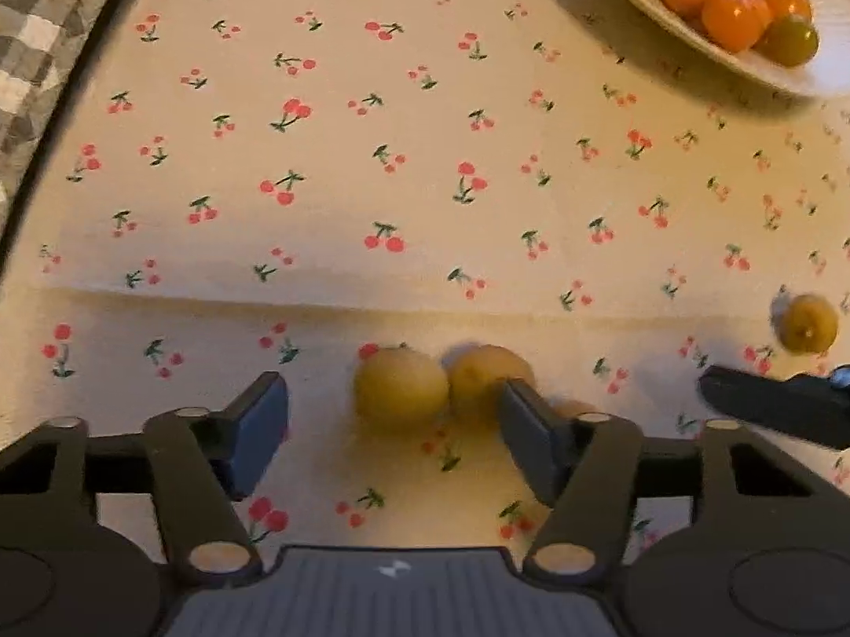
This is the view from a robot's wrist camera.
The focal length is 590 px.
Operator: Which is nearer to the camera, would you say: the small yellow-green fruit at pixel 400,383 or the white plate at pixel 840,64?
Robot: small yellow-green fruit
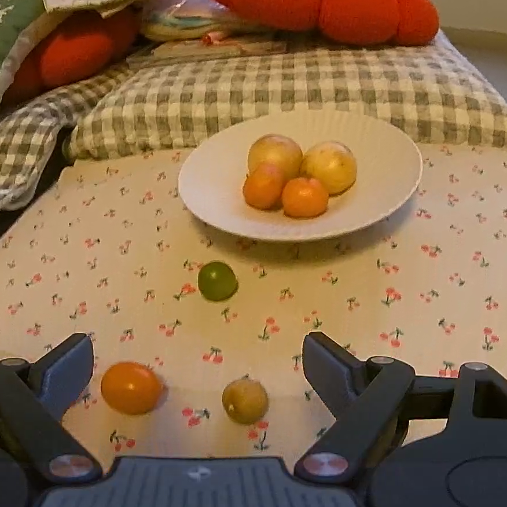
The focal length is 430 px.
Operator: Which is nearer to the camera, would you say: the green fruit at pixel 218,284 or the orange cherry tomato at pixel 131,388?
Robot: orange cherry tomato
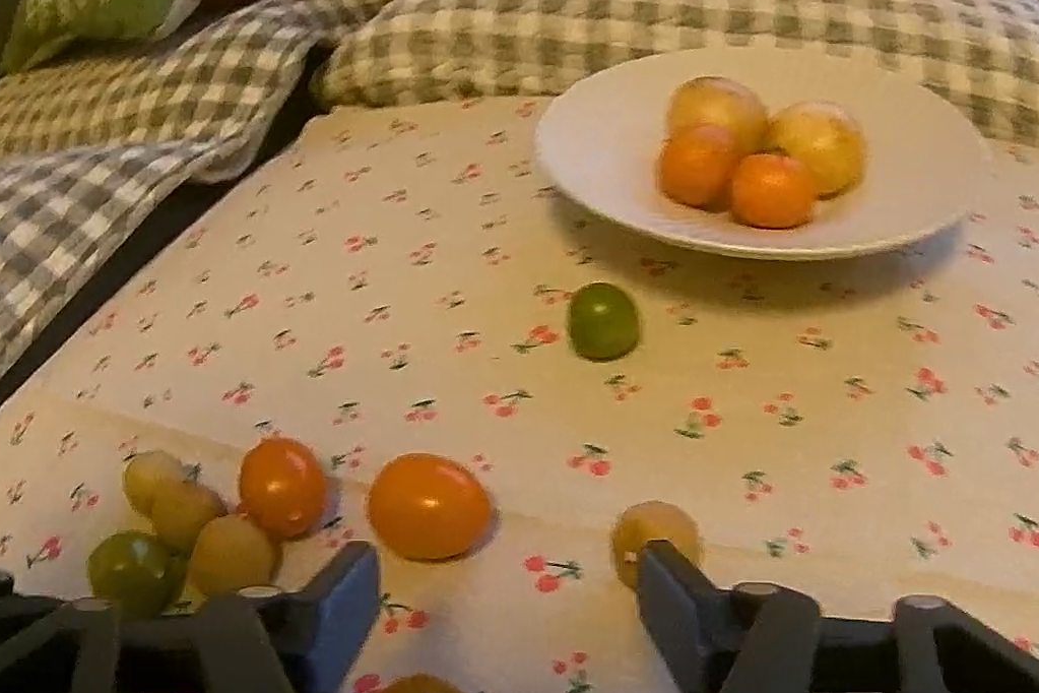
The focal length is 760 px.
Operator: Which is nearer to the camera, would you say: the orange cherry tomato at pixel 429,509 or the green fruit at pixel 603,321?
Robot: orange cherry tomato
